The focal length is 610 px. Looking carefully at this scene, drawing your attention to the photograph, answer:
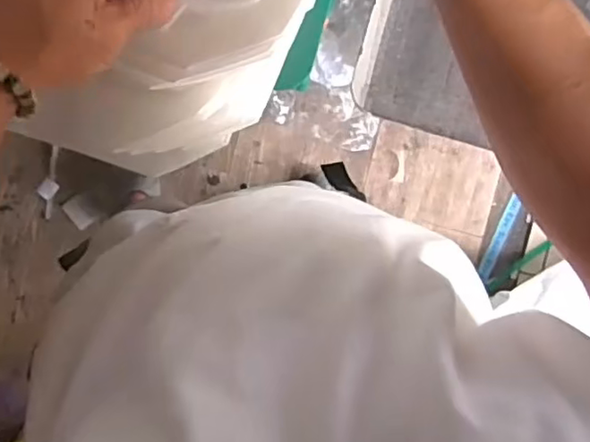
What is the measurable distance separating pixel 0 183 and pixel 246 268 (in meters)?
1.096

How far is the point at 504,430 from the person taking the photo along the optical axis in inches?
9.35

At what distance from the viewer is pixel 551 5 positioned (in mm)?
289

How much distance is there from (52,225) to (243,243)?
3.385 ft

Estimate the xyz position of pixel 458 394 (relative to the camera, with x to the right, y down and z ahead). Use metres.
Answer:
(0.068, 0.070, 0.259)

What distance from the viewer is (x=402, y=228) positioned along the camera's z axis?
0.450 m

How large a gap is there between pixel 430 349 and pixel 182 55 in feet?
0.950

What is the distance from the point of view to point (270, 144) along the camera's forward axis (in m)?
1.319

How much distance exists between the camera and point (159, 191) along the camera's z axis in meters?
1.285

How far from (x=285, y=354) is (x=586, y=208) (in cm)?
17.4

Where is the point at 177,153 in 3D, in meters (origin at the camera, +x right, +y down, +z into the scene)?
(-0.105, -0.063, 0.539)

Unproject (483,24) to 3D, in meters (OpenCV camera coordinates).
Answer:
(0.095, -0.100, 0.301)

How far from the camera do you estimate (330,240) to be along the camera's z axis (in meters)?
0.388

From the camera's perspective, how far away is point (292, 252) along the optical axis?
1.243 feet

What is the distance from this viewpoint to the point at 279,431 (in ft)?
0.840

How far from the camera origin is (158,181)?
1.277 metres
